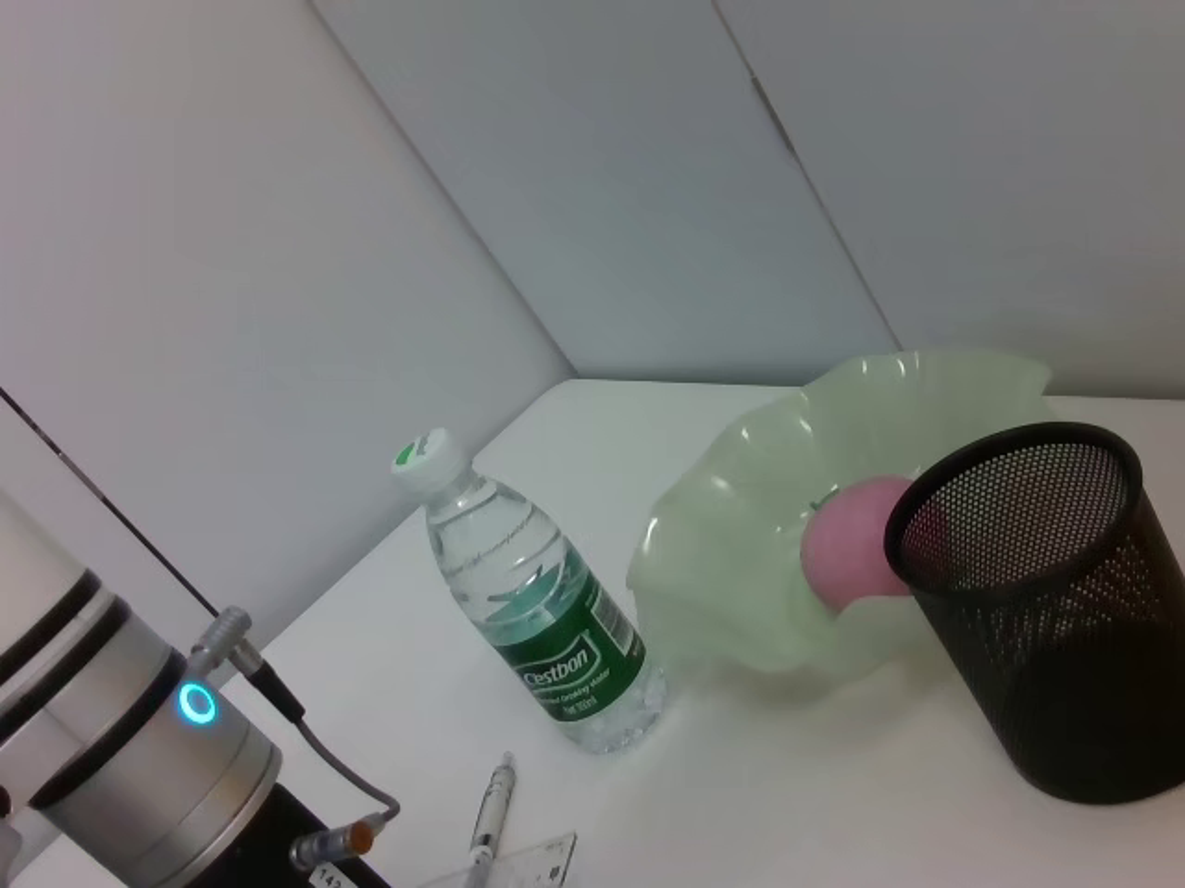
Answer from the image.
Q1. I need the bottle @ (521, 581) at the pale green fruit plate @ (717, 583). Do I move it left or right in the picture?
A1. right

Q2. At a 3 in opening, is the bottle @ (521, 581) too wide for the gripper fingers? (Y/N)
A2. N

